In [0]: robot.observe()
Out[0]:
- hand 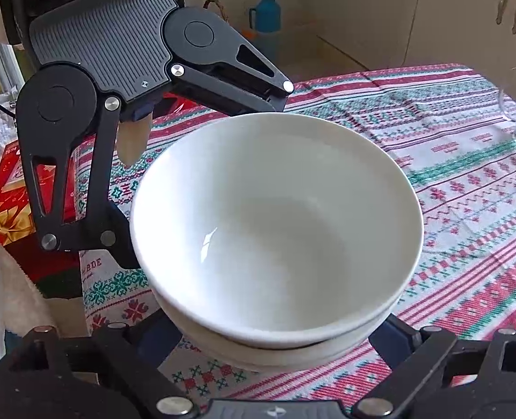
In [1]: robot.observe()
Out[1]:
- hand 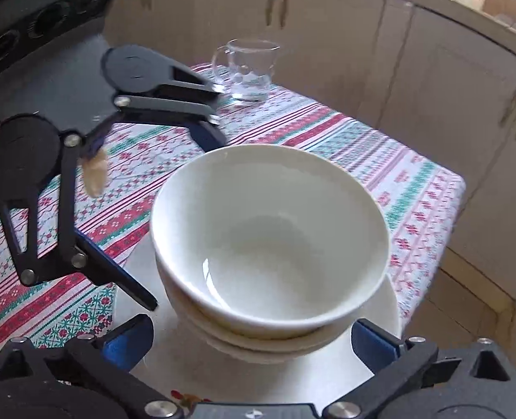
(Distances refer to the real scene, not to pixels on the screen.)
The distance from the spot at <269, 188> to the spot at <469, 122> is 34 inches.
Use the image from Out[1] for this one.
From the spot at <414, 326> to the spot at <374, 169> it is 27 inches.
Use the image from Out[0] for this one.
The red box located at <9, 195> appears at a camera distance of 18 inches.
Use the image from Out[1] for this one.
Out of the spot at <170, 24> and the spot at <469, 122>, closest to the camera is the spot at <469, 122>.
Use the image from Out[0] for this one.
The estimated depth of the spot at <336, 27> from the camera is 58 inches.
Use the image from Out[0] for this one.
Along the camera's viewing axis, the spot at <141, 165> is 12 inches out.
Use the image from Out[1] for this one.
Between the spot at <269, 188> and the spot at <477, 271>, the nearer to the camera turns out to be the spot at <269, 188>.
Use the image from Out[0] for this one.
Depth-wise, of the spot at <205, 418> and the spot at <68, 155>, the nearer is the spot at <205, 418>.
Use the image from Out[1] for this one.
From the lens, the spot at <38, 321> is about 8 inches away.
